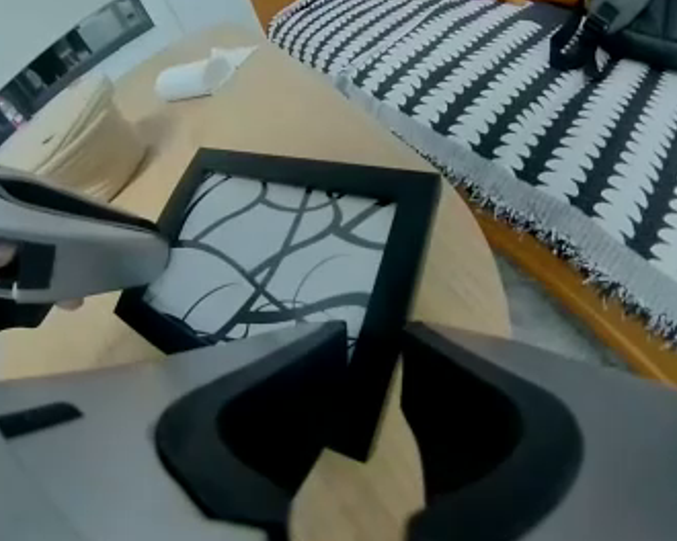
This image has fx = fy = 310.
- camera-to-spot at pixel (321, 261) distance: 135 millimetres
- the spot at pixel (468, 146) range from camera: 315 millimetres
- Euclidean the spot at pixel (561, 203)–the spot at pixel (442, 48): 317 millimetres
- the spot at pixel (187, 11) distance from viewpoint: 1038 millimetres
